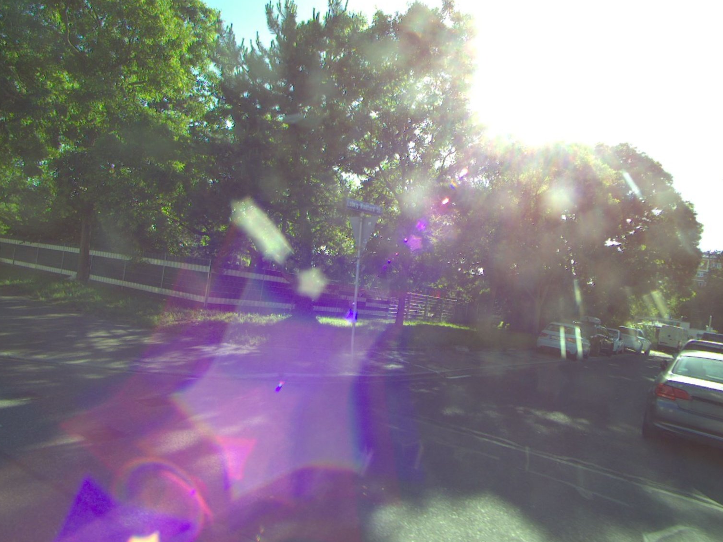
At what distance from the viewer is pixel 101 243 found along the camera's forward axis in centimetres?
1985

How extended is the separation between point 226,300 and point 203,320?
5432 millimetres

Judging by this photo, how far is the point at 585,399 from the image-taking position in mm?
9910

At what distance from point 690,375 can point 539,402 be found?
9.20 ft

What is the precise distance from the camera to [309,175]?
522 inches

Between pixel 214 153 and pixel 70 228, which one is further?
pixel 70 228

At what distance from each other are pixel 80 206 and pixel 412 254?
11.6 m

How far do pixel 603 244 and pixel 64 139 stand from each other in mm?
29579

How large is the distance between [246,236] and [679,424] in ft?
38.0

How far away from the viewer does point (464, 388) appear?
929 cm

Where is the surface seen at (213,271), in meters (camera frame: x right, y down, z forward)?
(-5.03, 0.03, 16.22)

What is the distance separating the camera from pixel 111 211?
12811mm

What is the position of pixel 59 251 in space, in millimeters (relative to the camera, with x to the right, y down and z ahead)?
(-13876, -863, 22037)

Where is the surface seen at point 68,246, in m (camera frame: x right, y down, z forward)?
(-13.24, -1.04, 21.67)

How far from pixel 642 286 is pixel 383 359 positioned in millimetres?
29902

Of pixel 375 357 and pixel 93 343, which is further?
pixel 375 357

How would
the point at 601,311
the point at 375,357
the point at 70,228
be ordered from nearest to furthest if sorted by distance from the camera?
1. the point at 375,357
2. the point at 70,228
3. the point at 601,311

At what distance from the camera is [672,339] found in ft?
152

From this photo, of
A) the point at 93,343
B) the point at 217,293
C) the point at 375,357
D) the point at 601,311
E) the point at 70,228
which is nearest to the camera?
the point at 93,343

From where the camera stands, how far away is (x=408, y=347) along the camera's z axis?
13428mm

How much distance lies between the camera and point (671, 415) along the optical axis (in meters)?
6.21

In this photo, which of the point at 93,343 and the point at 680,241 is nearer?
the point at 93,343

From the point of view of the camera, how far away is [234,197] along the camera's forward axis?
11.6m
